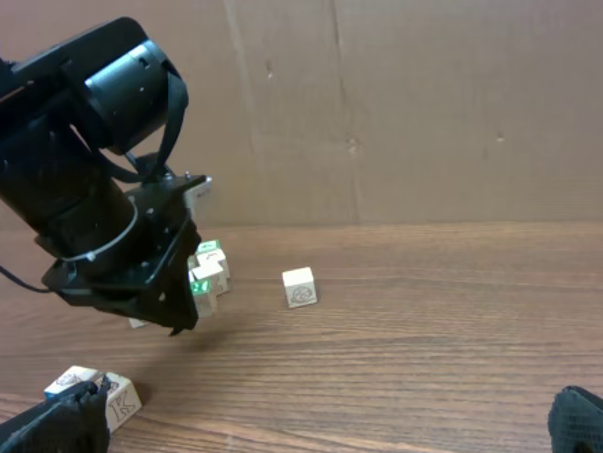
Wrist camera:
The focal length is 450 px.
> Tell me the sideways offset of the cube at x=298, y=282 relative to the end effector. Give it in centimetres. Roughly is fine.
4 centimetres left
> Tell me how much farther the gripper must advance to line up with the cube at x=298, y=282. Give it in centimetres. Roughly is fine.
33 centimetres
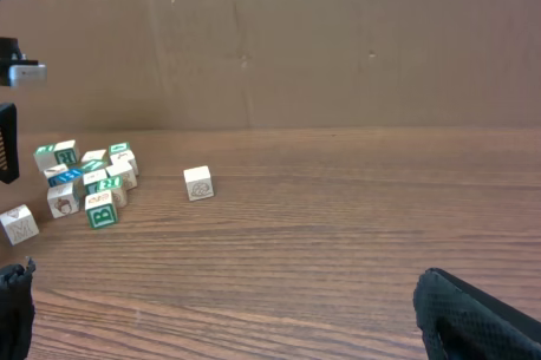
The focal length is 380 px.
> Tell me the sideways offset of the green-lettered cube at x=98, y=204 relative to the end effector. Give it in centimetres. Roughly is fine.
16 centimetres left
> Tell me how much farther the gripper must advance to line up with the green-lettered cube at x=98, y=204. Give it in centimetres. Roughly is fine.
30 centimetres
